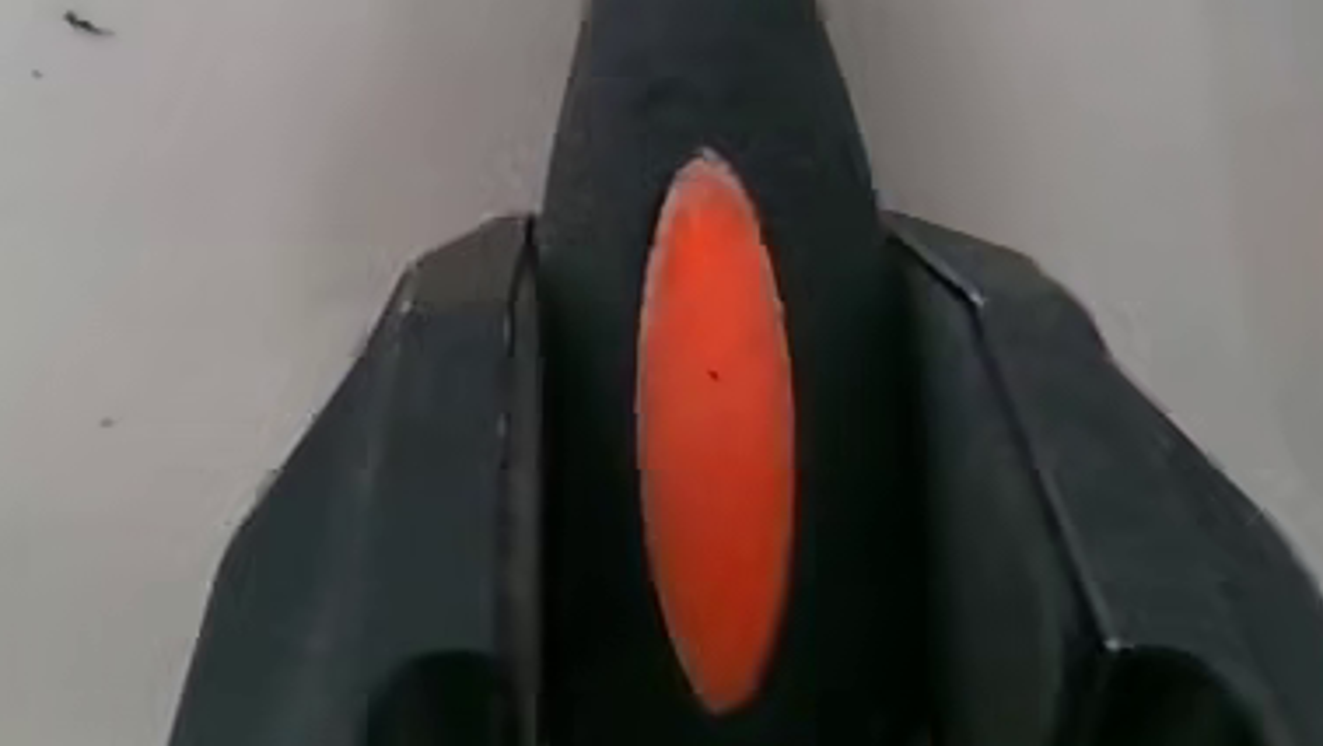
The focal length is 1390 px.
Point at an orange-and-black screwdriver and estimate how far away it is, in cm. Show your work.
Pixel: (719, 365)
Edge pixels: (550, 165), (865, 163)
Apparent size = √((865 − 550)² + (165 − 163)²) = 315 px
Actual size ≈ 1.9 cm
Depth = focal length × actual size / apparent size = 1390 × 1.9 / 315 = 8.4 cm
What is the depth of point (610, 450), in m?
0.077
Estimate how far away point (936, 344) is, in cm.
7.7
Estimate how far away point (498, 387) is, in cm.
7.0
